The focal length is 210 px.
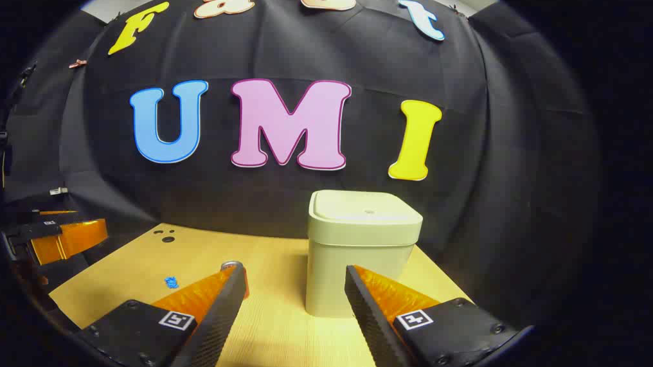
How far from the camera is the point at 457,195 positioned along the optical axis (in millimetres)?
737

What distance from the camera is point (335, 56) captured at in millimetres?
520

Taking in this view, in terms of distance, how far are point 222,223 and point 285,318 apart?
19.81 inches

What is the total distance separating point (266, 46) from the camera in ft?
1.58

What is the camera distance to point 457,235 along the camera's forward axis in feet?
2.51

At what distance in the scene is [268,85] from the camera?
52.3 cm

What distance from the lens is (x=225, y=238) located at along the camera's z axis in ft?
2.26

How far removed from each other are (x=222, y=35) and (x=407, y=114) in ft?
2.19

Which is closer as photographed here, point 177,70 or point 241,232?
point 177,70

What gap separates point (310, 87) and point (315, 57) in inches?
4.59

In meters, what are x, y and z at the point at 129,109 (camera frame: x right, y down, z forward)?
(-0.670, -0.301, 0.423)

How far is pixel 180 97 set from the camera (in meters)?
0.47

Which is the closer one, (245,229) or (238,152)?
(238,152)

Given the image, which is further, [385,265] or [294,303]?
[294,303]

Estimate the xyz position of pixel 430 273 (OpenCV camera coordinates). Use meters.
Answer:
(0.365, 0.339, 0.577)

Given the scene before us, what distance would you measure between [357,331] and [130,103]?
1.00 meters

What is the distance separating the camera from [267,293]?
429mm
